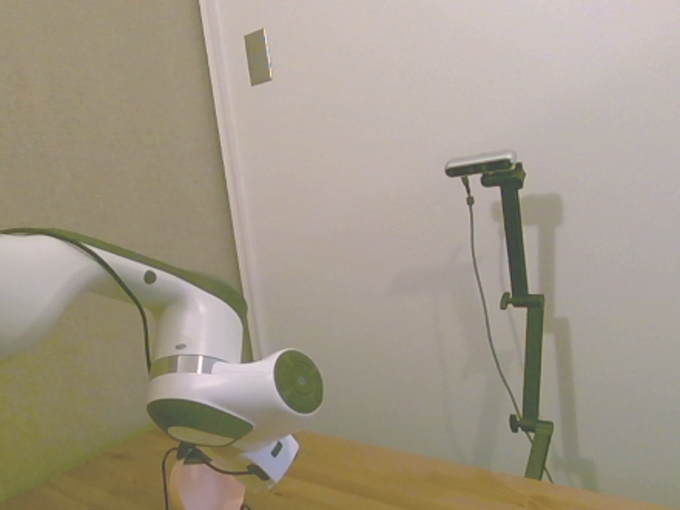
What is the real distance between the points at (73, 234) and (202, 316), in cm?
15.1
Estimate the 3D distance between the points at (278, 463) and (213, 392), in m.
0.187
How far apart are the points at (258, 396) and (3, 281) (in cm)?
25.5
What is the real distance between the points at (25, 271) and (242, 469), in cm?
41.0
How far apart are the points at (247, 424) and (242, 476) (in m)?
0.204
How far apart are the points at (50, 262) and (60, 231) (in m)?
0.051
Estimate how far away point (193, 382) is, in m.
0.593
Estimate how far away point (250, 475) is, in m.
0.786
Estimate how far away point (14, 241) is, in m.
0.485
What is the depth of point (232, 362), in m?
0.626
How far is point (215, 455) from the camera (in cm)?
79.7
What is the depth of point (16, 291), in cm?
45.9
